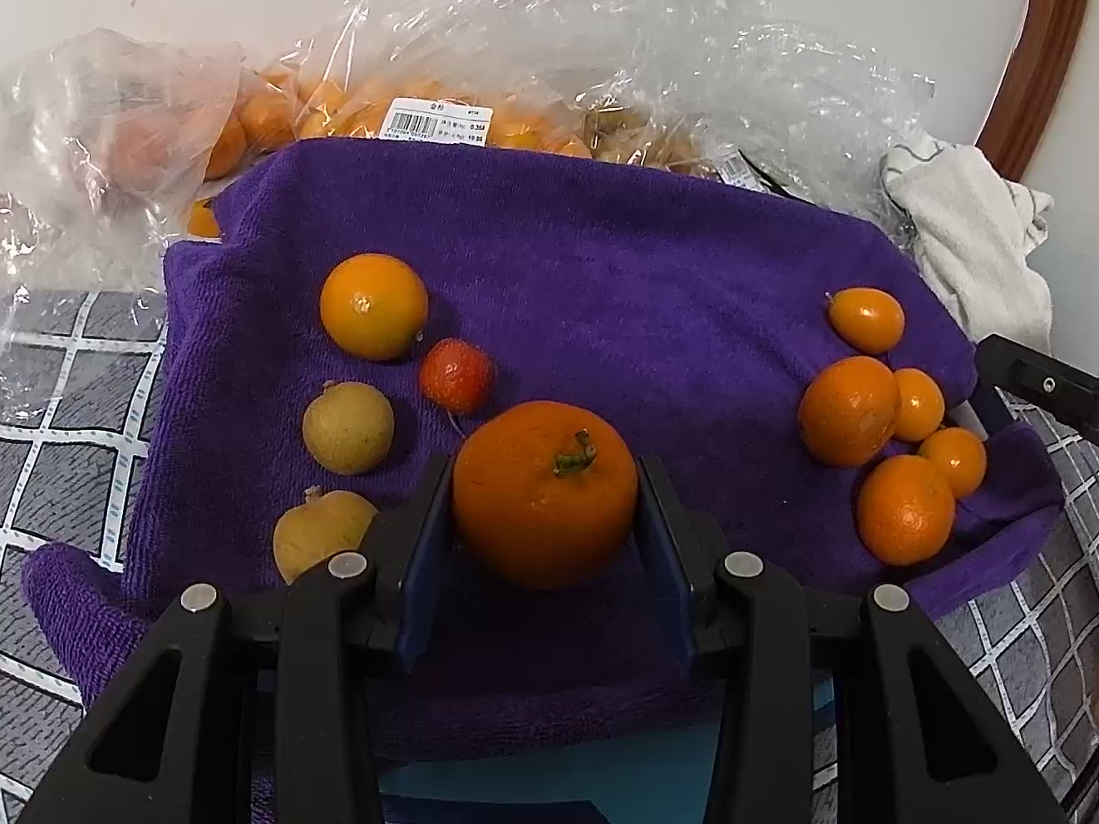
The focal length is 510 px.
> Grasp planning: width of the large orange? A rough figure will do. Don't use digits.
Four centimetres
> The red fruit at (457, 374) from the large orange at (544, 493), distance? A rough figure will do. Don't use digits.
Six centimetres
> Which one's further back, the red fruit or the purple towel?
The purple towel
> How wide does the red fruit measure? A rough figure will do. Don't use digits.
Two centimetres
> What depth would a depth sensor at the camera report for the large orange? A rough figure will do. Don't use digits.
Nine centimetres
